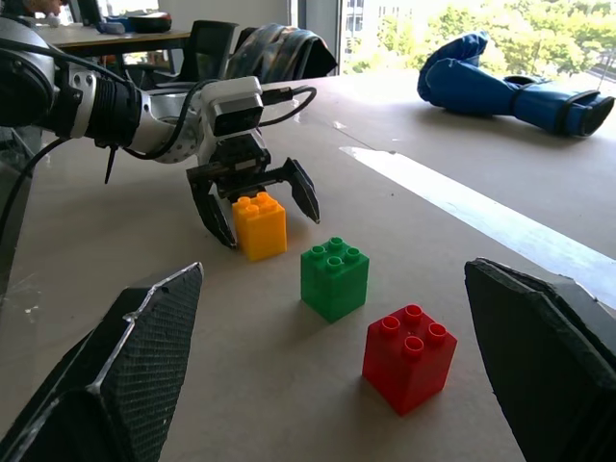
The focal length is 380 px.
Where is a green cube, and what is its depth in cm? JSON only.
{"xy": [334, 267], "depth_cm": 21.9}
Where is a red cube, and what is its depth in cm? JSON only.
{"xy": [409, 346], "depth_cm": 17.5}
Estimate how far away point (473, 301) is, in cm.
9.7
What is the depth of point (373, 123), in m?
0.565
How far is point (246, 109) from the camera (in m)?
0.306
